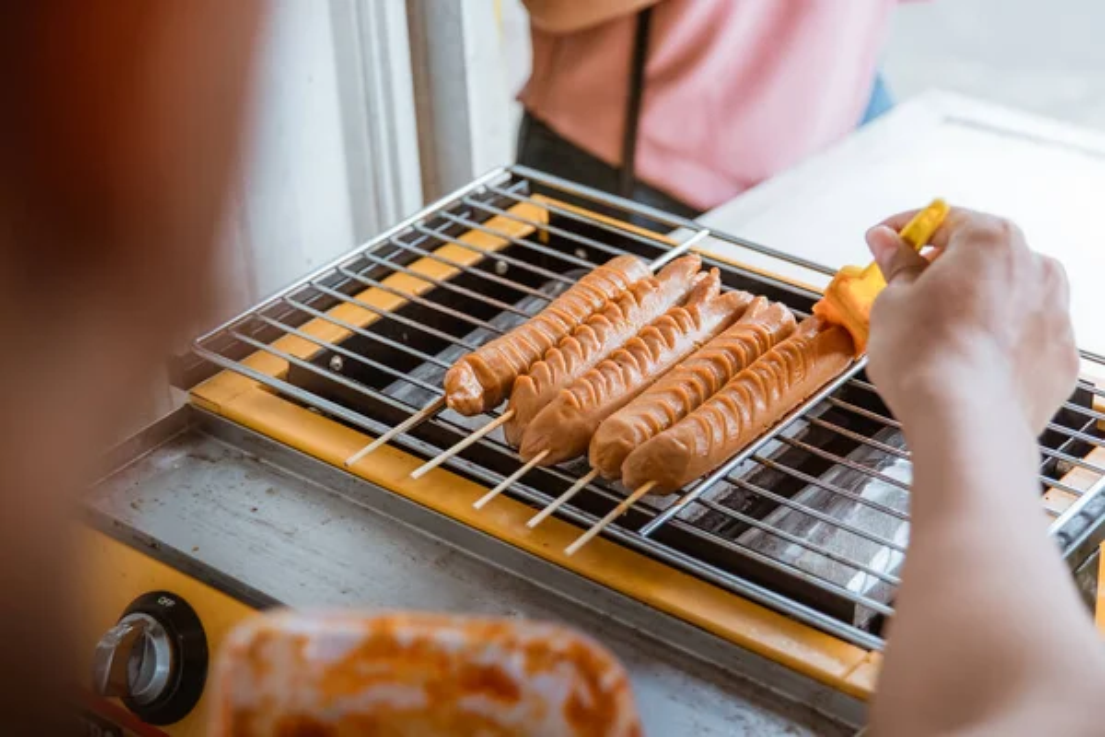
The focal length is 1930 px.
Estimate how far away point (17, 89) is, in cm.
42.3
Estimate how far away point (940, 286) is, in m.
0.739
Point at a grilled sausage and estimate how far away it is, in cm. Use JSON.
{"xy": [743, 408], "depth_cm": 86.6}
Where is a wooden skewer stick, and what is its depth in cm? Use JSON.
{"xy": [461, 444], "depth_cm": 87.3}
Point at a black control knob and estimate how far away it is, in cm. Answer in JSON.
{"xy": [153, 658], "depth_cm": 81.4}
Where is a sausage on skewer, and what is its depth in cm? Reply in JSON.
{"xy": [630, 373], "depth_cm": 90.5}
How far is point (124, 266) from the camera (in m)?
0.436
